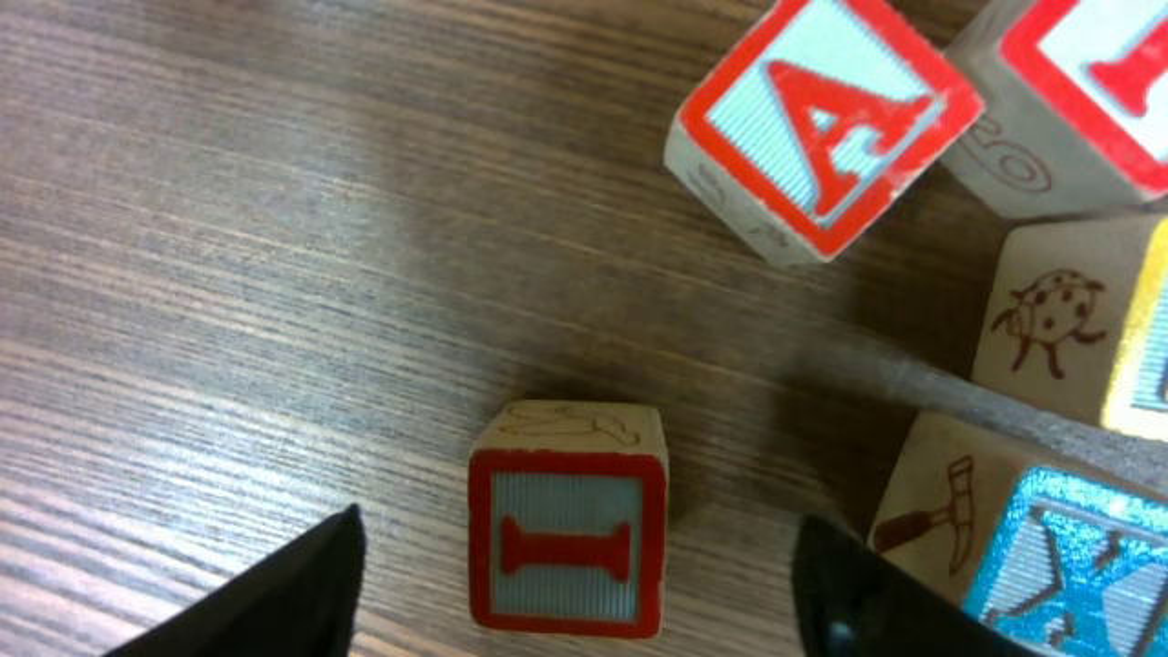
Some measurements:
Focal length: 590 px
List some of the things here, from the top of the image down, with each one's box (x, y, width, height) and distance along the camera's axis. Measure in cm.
- wooden letter block: [666, 0, 316, 266], 7.8 cm
- wooden letter block: [944, 0, 224, 219], 7.5 cm
- wooden letter block: [973, 217, 195, 221], 8.5 cm
- wooden letter block: [469, 402, 199, 237], 8.5 cm
- wooden letter block: [871, 414, 297, 241], 8.2 cm

